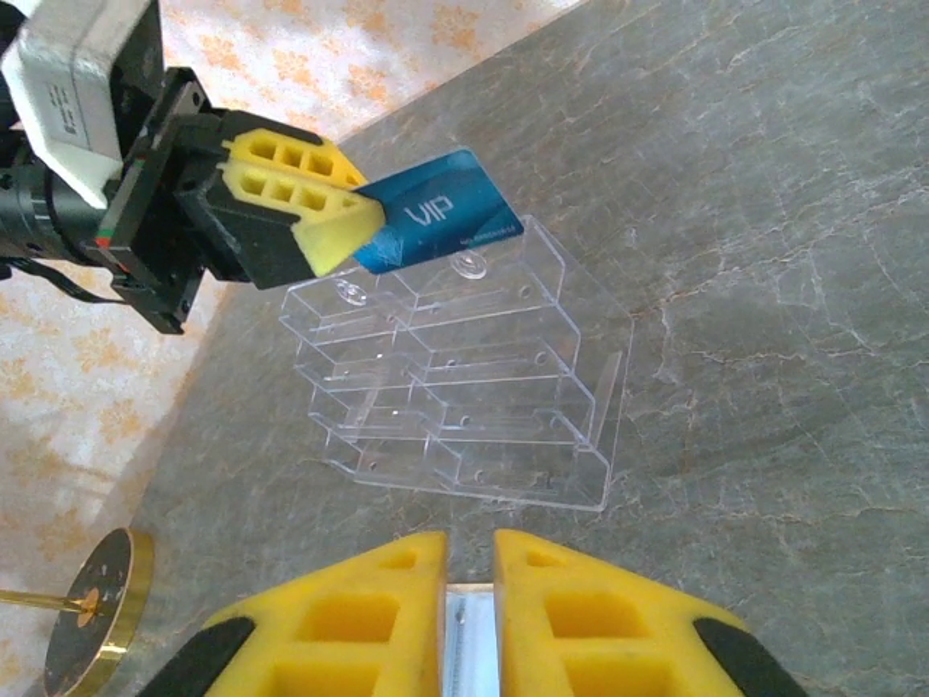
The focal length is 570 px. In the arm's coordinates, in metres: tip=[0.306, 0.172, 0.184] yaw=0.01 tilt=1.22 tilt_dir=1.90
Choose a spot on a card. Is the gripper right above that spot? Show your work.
Card: pixel (443, 215)
Going straight down, the gripper lands at: (785, 666)
Offset right in the picture ≈ -0.051 m
Offset up in the picture ≈ 0.161 m
Picture right, in the arm's axes = (cos(yaw), sin(yaw)) = (cos(0.01), sin(0.01)) = (1.000, 0.010)
Picture up, in the arm's axes = (-sin(yaw), cos(yaw)) = (-0.010, 1.000)
Move = offset right · picture right + offset up · picture up = -0.051 · (1.000, 0.010) + 0.161 · (-0.010, 1.000) = (-0.053, 0.160) m
New position = tip + move = (0.306, 0.172) + (-0.053, 0.160) = (0.253, 0.332) m
Distance to move = √((-0.053)² + 0.160²) = 0.169 m
Lined up (within 0.02 m)? 0.169 ≥ 0.02, so no
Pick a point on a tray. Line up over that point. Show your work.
Tray: pixel (465, 392)
Going straight down, the gripper lands at: (785, 666)
Offset right in the picture ≈ -0.114 m
Offset up in the picture ≈ 0.138 m
Picture right, in the arm's axes = (cos(yaw), sin(yaw)) = (cos(0.01), sin(0.01)) = (1.000, 0.010)
Picture up, in the arm's axes = (-sin(yaw), cos(yaw)) = (-0.010, 1.000)
Move = offset right · picture right + offset up · picture up = -0.114 · (1.000, 0.010) + 0.138 · (-0.010, 1.000) = (-0.115, 0.137) m
New position = tip + move = (0.306, 0.172) + (-0.115, 0.137) = (0.191, 0.309) m
Distance to move = √((-0.115)² + 0.137²) = 0.179 m
Lined up before the move (within 0.02 m)? 0.179 ≥ 0.02, so no
